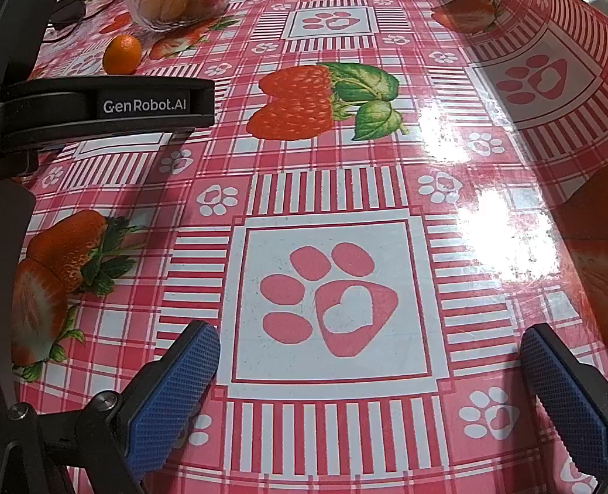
Query: Which lies at a shorter distance from the camera: the point at x=149, y=377 or the point at x=326, y=332? Answer in JSON.
Result: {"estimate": "point at x=149, y=377"}
Query: Which lies at a shorter distance from the camera: the point at x=420, y=14 or the point at x=132, y=480? Answer in JSON.
Result: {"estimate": "point at x=132, y=480"}
Query: Which lies at a shorter distance from the camera: the point at x=308, y=256 or the point at x=138, y=397? Answer in JSON.
Result: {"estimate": "point at x=138, y=397"}
